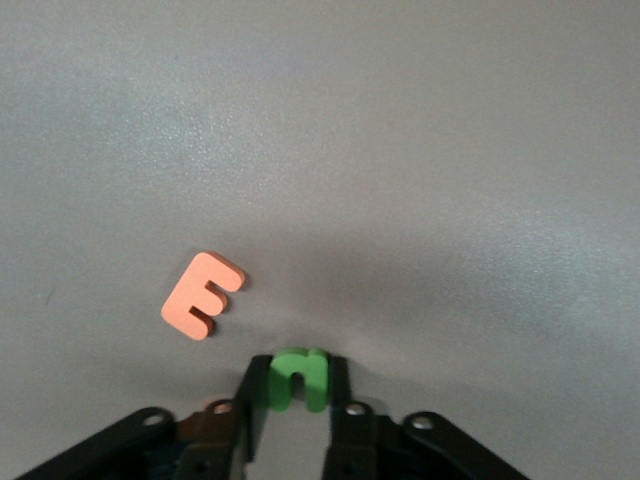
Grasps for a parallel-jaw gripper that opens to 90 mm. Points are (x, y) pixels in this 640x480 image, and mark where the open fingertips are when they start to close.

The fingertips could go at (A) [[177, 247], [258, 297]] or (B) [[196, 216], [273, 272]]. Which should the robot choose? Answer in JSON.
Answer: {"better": "A", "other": "slips"}

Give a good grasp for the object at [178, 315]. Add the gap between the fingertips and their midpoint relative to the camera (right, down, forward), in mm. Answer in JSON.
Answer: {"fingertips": [[158, 264], [250, 323]], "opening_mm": 43, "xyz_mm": [-47, 20, 153]}

